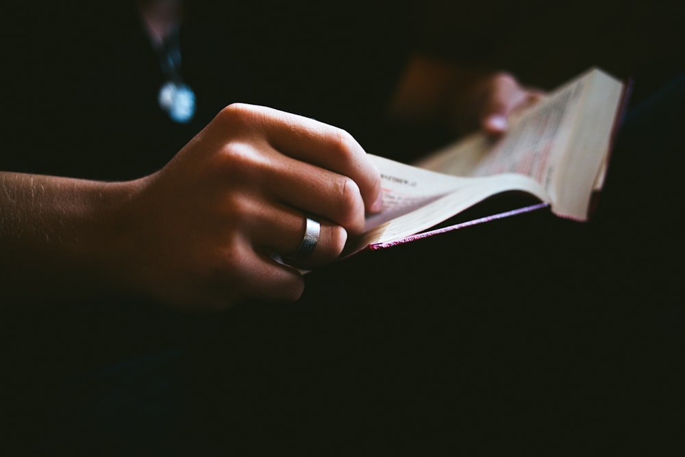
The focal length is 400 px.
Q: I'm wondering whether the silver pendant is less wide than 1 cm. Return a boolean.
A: false
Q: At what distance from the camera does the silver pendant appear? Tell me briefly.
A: Estimated at 29 cm.
